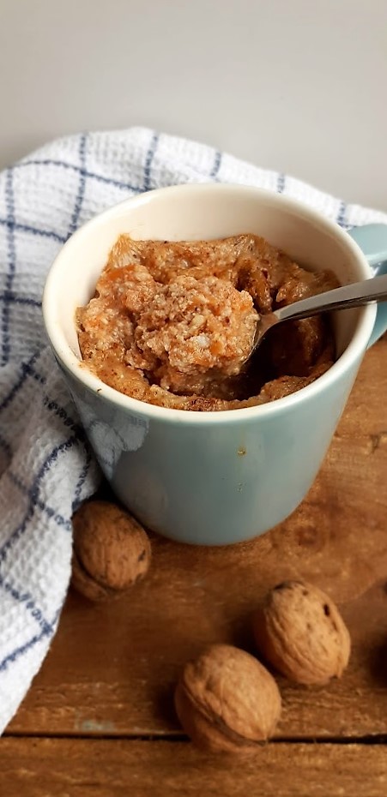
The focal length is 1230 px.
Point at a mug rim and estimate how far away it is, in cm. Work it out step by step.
Position in the image: (196, 414)
Endpoints: (47, 326), (374, 306)
Span in the image = √((374 - 47)² + (326 - 306)²) = 328 px
Real span ≈ 9.3 cm
Depth = focal length × real span / span in the image = 1230 × 9.3 / 328 = 34.9 cm
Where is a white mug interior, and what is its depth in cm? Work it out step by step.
Position in the image: (200, 225)
Endpoints: (51, 272), (352, 241)
Span in the image = √((352 - 51)² + (272 - 241)²) = 303 px
Real span ≈ 9.6 cm
Depth = focal length × real span / span in the image = 1230 × 9.6 / 303 = 39.0 cm
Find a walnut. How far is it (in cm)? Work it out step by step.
Position in the image: (227, 700)
Endpoints: (201, 655), (255, 748)
Span in the image = √((255 - 201)² + (748 - 655)²) = 108 px
Real span ≈ 3.2 cm
Depth = focal length × real span / span in the image = 1230 × 3.2 / 108 = 36.4 cm
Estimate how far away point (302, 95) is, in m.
0.439
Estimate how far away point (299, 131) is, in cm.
45.4
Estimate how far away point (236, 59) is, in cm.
42.7
